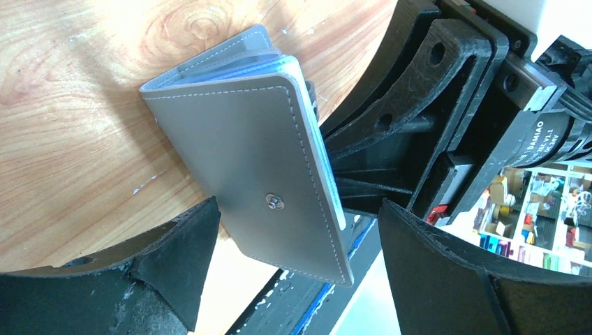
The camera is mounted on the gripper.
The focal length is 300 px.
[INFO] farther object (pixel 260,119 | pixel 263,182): pixel 263,182
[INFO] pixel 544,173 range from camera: 433.6 centimetres
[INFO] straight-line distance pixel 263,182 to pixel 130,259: 6.0 centimetres
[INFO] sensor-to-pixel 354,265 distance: 31.9 centimetres
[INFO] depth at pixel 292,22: 19.2 centimetres
